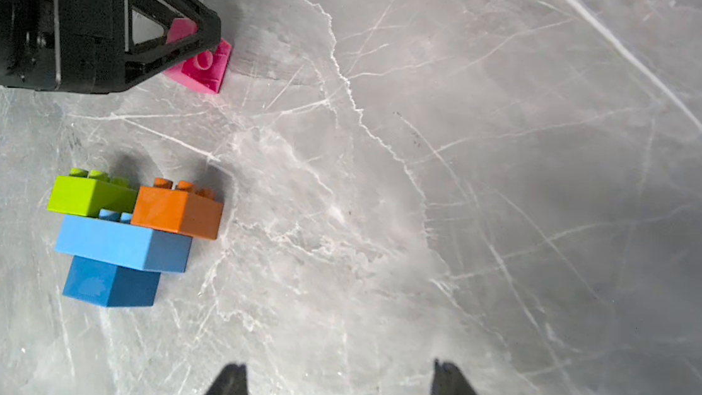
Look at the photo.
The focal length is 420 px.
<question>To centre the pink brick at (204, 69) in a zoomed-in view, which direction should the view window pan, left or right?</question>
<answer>left</answer>
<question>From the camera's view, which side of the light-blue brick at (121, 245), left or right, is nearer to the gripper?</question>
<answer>right</answer>
